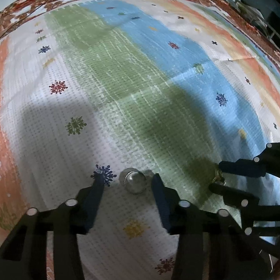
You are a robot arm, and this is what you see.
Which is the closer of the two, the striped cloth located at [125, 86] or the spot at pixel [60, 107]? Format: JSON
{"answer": "spot at pixel [60, 107]"}
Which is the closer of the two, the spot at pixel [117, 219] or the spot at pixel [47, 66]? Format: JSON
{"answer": "spot at pixel [117, 219]"}
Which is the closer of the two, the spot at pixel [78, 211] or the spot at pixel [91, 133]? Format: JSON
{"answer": "spot at pixel [78, 211]"}
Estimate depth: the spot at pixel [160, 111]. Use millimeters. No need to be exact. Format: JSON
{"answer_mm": 147}
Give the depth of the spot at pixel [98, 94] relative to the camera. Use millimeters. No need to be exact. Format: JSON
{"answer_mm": 142}
